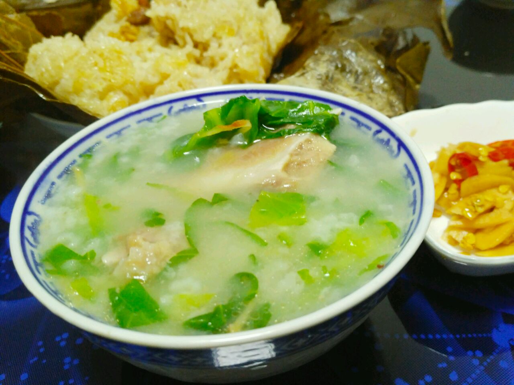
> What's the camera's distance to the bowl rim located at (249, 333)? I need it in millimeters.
126mm
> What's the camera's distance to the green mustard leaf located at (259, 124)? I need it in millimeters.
191mm
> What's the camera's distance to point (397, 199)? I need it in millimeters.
164mm
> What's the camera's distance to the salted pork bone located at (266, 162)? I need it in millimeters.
177mm
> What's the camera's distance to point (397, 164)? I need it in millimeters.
173mm
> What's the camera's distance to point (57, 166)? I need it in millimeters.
181mm
